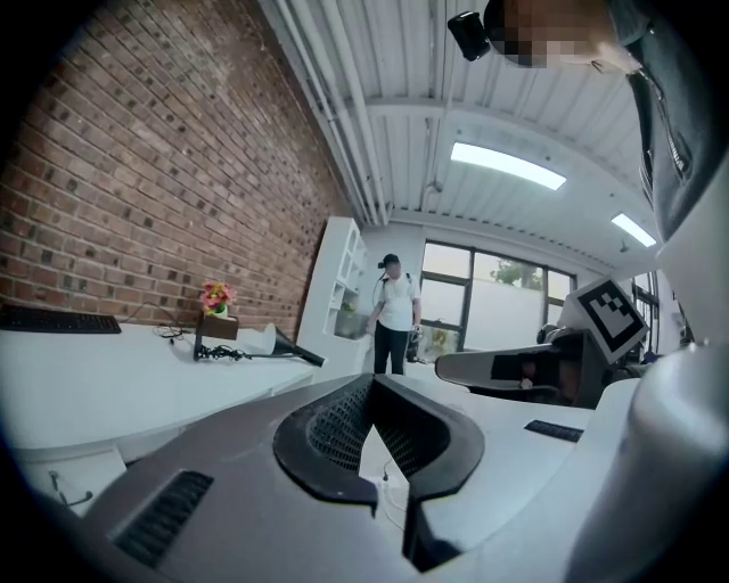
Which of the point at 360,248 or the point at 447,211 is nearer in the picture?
the point at 360,248

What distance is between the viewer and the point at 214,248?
2.284 feet

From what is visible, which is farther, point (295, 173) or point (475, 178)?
point (475, 178)

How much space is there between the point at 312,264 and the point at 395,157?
1624 mm

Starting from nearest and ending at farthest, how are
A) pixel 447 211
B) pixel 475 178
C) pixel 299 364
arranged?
pixel 299 364 < pixel 475 178 < pixel 447 211

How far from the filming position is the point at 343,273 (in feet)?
5.690

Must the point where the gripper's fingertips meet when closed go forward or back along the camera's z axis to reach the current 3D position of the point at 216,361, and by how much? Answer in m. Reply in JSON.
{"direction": "forward", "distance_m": 0.330}

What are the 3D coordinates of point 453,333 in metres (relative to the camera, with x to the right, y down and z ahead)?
(1.444, 0.702, 2.738)

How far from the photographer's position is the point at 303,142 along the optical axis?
107.2 cm

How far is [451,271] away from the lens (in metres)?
2.820

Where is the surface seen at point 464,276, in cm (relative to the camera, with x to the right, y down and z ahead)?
(165.2, -27.8, 278.4)

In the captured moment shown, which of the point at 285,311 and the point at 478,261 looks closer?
the point at 285,311

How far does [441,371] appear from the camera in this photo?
0.442ft

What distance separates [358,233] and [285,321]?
1.195 metres

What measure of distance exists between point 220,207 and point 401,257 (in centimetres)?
246.9

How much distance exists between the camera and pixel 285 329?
1425mm

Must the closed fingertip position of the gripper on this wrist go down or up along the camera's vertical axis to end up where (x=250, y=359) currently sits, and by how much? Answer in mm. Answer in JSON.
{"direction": "down", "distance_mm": 182}

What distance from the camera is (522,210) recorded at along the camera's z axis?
1.945 meters

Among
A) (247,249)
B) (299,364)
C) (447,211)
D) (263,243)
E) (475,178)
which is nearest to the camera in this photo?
(299,364)

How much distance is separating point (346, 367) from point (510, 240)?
324.3 centimetres

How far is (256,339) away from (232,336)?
0.479 ft

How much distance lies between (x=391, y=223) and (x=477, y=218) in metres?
1.492

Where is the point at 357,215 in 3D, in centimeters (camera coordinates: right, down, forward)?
(-19.1, -120.5, 258.4)

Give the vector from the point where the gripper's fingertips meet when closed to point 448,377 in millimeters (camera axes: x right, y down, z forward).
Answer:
(58, 19, 20)

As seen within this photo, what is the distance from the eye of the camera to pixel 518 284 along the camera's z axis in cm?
264.9

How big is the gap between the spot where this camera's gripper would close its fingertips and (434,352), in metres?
3.013

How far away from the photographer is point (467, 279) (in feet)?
9.052
